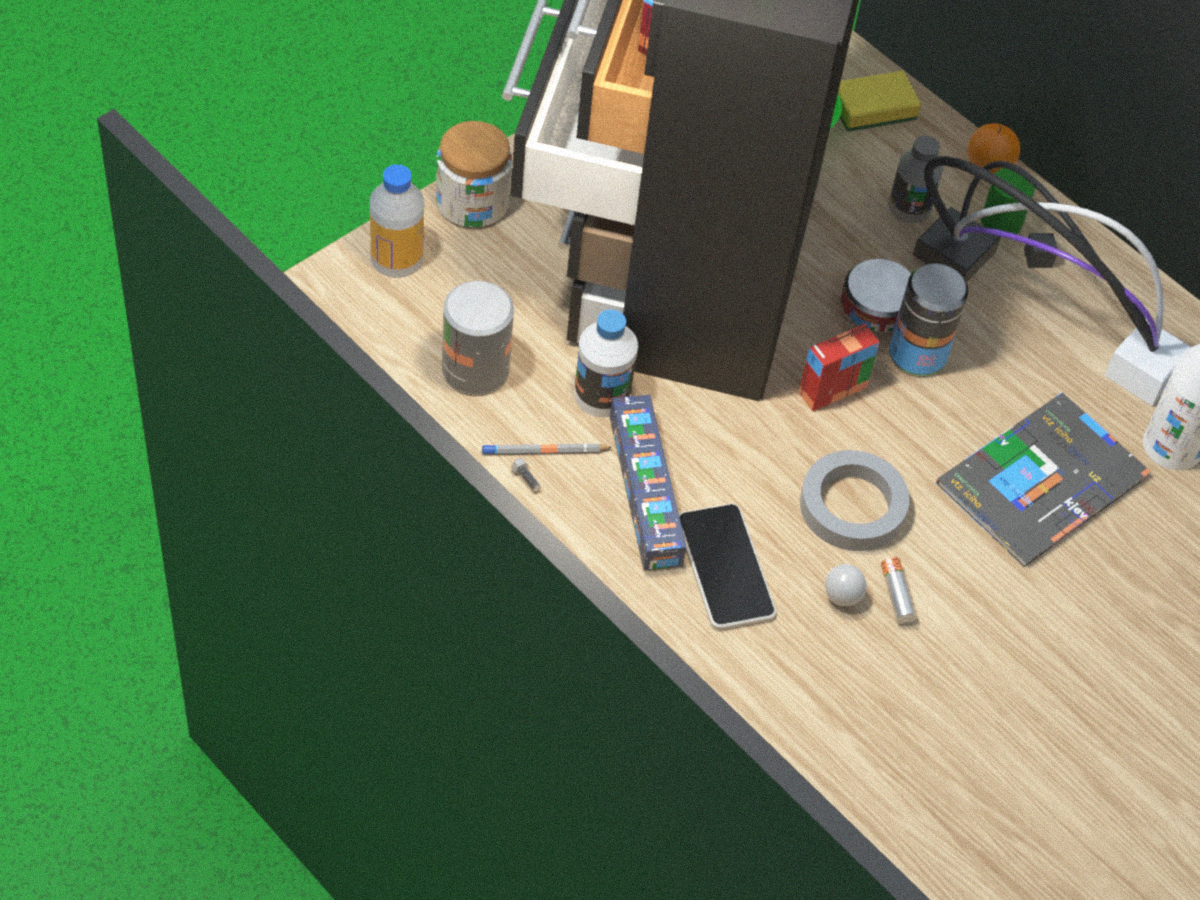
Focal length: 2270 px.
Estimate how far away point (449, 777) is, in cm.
239.7
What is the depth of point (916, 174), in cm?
258.5
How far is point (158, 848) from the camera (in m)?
3.045
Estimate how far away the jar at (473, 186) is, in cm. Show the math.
Actual size ≈ 11.8 cm
Endpoints: (472, 226), (475, 121)
Size in pixels = √((475 − 472)² + (226 − 121)²) = 105 px
Depth = focal length × actual size / size in pixels = 2270 × 11.8 / 105 = 255.1 cm
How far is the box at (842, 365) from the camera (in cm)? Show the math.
Actual size ≈ 8.9 cm
Endpoints: (800, 384), (876, 350)
Size in pixels = √((876 − 800)² + (384 − 350)²) = 83 px
Depth = focal length × actual size / size in pixels = 2270 × 8.9 / 83 = 243.4 cm
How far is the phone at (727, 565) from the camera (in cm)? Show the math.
Actual size ≈ 6.8 cm
Endpoints: (695, 576), (756, 556)
Size in pixels = √((756 − 695)² + (576 − 556)²) = 64 px
Depth = focal length × actual size / size in pixels = 2270 × 6.8 / 64 = 241.2 cm
